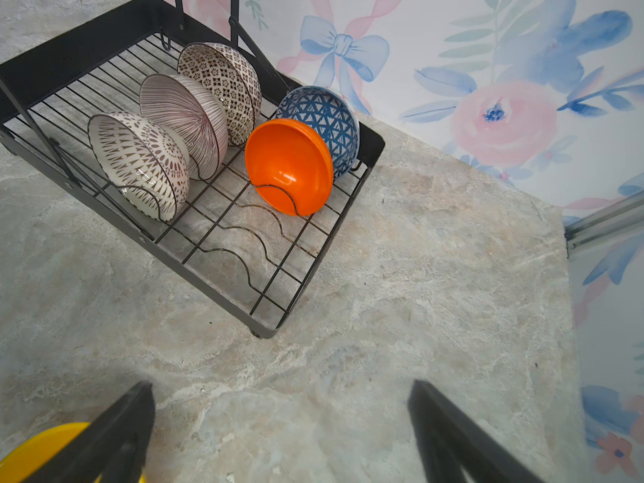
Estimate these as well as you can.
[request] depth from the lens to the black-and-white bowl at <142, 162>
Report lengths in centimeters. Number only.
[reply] 29.4
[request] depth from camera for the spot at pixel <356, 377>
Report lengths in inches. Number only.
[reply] 12.2
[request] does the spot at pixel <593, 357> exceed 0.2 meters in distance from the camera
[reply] yes
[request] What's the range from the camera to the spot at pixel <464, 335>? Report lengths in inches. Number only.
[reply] 14.8
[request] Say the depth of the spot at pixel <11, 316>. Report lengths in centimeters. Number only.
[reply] 22.3
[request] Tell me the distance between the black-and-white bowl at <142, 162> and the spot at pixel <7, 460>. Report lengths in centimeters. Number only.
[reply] 26.9
